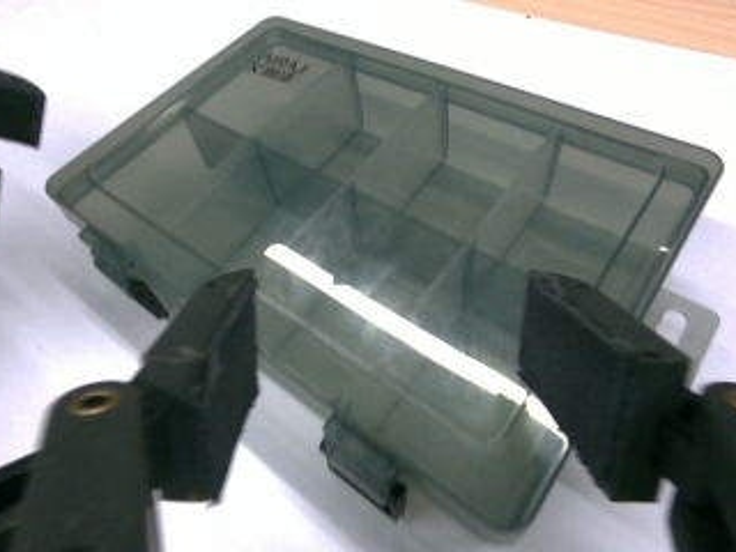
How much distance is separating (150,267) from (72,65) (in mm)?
239

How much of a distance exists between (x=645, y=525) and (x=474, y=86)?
0.518 ft

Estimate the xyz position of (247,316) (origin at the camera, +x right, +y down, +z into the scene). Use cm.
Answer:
(-2.2, 0.7, 8.9)

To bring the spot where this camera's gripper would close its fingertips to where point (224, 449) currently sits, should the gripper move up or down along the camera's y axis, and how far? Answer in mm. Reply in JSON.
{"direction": "down", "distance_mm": 19}

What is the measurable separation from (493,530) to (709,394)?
0.204ft

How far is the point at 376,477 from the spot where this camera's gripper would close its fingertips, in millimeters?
48

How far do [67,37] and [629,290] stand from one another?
390 mm

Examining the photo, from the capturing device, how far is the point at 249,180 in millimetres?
202

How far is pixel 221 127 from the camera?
0.201 m

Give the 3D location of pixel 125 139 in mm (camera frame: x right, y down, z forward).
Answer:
(-101, -57, 203)

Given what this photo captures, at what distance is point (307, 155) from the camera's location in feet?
0.745

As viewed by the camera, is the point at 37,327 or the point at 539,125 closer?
the point at 539,125

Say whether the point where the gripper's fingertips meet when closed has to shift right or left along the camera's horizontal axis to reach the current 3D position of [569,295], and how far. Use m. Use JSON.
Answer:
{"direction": "right", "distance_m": 0.031}

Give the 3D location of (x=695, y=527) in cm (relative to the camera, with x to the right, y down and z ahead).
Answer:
(4.2, 3.2, 6.5)

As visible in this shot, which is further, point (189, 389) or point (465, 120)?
point (465, 120)

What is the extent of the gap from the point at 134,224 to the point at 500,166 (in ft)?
0.489

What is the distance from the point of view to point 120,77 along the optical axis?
1.006ft

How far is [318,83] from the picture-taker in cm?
21.3

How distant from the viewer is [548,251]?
0.646 feet

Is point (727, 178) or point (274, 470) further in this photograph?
point (727, 178)

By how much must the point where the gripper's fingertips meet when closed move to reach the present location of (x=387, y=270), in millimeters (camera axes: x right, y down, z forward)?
(3, -9, 85)

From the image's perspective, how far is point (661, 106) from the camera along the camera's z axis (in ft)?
0.777

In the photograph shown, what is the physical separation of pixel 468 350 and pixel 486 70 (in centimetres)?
16.6

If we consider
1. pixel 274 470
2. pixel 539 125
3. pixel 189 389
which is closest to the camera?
pixel 189 389

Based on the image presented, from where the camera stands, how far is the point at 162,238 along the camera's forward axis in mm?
177

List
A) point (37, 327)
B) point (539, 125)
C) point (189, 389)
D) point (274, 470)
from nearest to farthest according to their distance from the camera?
point (189, 389) < point (274, 470) < point (539, 125) < point (37, 327)

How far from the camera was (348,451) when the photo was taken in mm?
132
